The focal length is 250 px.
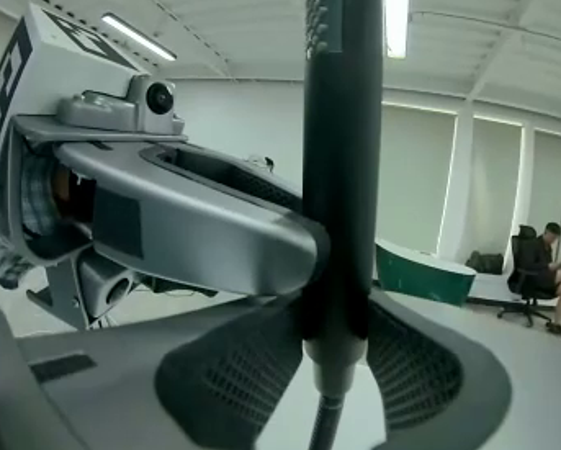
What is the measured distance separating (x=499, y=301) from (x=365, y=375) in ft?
10.97

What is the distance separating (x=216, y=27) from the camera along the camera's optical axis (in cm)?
270.4

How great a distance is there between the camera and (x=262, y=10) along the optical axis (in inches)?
85.81

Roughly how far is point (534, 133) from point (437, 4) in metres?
2.62

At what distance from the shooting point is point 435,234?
311.7 centimetres

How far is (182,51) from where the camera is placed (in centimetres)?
362.1

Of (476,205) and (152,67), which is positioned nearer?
(476,205)

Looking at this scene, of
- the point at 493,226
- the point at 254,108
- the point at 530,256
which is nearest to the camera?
the point at 530,256

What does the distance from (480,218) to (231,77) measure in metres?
4.68

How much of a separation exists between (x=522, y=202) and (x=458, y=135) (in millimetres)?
1389

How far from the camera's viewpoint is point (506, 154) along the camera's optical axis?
8.271ft

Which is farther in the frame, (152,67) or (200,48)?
(152,67)

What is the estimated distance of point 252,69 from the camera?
371.8 cm

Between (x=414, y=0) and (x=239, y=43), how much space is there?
99.47 inches

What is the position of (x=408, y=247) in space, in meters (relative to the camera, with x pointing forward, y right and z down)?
(3.299, 1.809, 0.389)

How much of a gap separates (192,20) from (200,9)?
35.2cm

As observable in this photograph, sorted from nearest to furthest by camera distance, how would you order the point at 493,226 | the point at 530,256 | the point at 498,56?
the point at 498,56, the point at 530,256, the point at 493,226

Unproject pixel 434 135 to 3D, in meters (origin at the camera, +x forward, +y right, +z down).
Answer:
(2.936, 2.197, -1.241)

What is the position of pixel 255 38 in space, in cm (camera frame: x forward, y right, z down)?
(282.6, -44.5, -251.3)

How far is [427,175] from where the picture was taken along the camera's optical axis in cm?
305.8

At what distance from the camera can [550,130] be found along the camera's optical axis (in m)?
2.13

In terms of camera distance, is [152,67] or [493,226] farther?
[152,67]

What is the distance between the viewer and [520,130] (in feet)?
7.74
